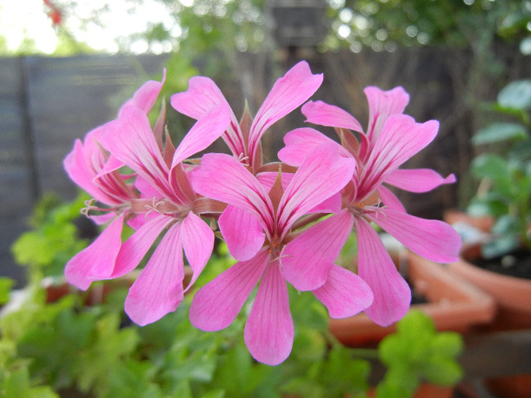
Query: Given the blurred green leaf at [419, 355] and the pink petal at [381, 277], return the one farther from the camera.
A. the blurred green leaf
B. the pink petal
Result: A.
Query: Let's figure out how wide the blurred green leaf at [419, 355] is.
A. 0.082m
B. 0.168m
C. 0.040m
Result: C.
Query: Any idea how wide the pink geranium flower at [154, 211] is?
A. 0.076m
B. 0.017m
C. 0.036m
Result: C.
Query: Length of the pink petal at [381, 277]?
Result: 0.025m.
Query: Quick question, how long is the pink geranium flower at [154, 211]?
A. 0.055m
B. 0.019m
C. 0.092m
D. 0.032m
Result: A.
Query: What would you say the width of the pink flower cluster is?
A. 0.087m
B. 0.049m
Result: A.
